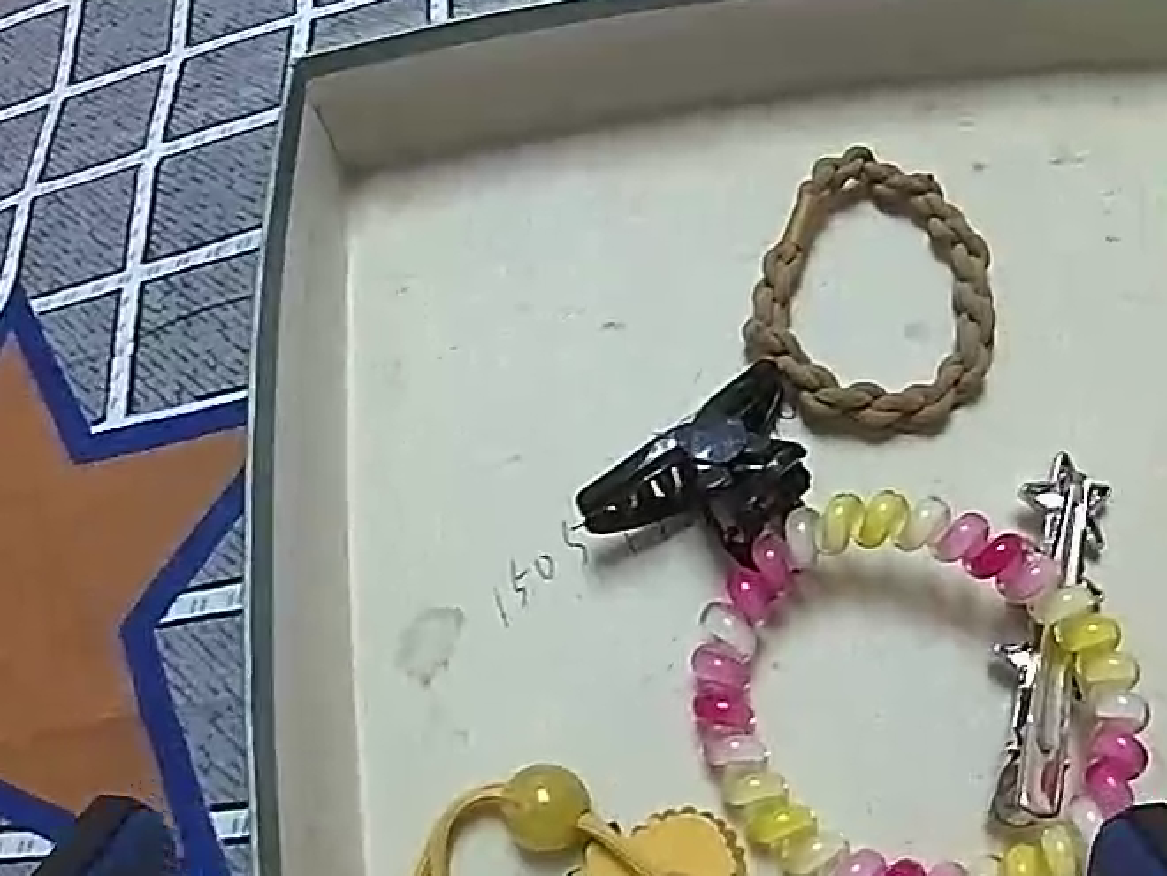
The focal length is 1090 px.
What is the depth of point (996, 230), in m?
0.207
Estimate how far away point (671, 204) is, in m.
0.217
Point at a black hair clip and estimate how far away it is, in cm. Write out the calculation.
Location: (727, 469)
Edge pixels: (667, 430), (752, 546)
Apparent size = √((752 − 667)² + (546 − 430)²) = 144 px
Real size ≈ 2.3 cm
Depth = focal length × real size ÷ apparent size = 1090 × 2.3 ÷ 144 = 17.4 cm
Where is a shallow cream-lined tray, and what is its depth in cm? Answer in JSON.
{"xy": [522, 222], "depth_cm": 22.0}
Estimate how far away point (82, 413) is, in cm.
21.7
